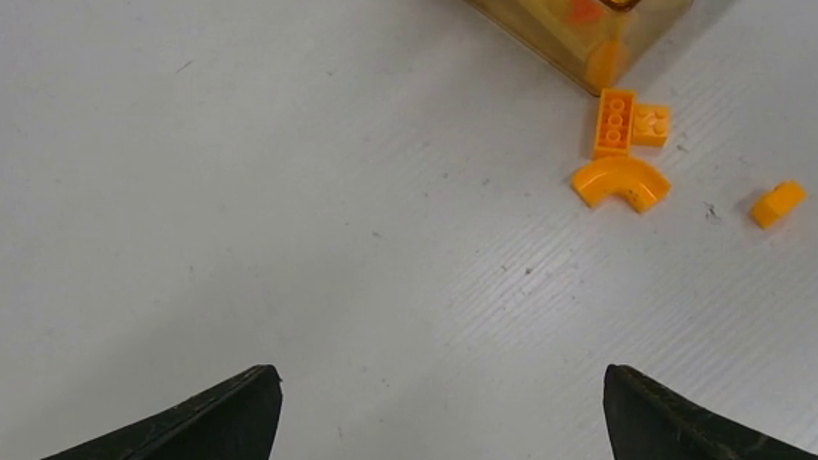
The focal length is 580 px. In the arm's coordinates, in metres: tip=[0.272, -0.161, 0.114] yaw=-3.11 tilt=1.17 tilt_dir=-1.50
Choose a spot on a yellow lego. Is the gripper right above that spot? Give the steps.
Yellow lego: pixel (652, 119)
Going straight down, the gripper lands at: (473, 417)
Gap right in the picture ≈ 0.087 m
Gap up in the picture ≈ 0.133 m
Picture right, in the arm's axes = (cos(yaw), sin(yaw)) = (cos(-3.11), sin(-3.11)) = (-1.000, -0.032)
Picture up, in the arm's axes = (-sin(yaw), cos(yaw)) = (0.032, -1.000)
Move = gap right · picture right + gap up · picture up = 0.087 · (-1.000, -0.032) + 0.133 · (0.032, -1.000) = (-0.083, -0.136) m
New position = tip + move = (0.272, -0.161) + (-0.083, -0.136) = (0.189, -0.297) m
Distance to move = √((-0.083)² + (-0.136)²) = 0.159 m
Lined up (within 0.02 m)? 0.159 ≥ 0.02, so no
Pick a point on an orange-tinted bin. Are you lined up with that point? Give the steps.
Orange-tinted bin: pixel (558, 2)
Going straight down, the gripper lands at: (473, 417)
Gap right in the picture ≈ 0.043 m
Gap up in the picture ≈ 0.167 m
Picture right, in the arm's axes = (cos(yaw), sin(yaw)) = (cos(-3.11), sin(-3.11)) = (-1.000, -0.032)
Picture up, in the arm's axes = (-sin(yaw), cos(yaw)) = (0.032, -1.000)
Move = gap right · picture right + gap up · picture up = 0.043 · (-1.000, -0.032) + 0.167 · (0.032, -1.000) = (-0.038, -0.168) m
New position = tip + move = (0.272, -0.161) + (-0.038, -0.168) = (0.234, -0.329) m
Distance to move = √((-0.038)² + (-0.168)²) = 0.172 m
Lined up (within 0.02 m)? 0.172 ≥ 0.02, so no
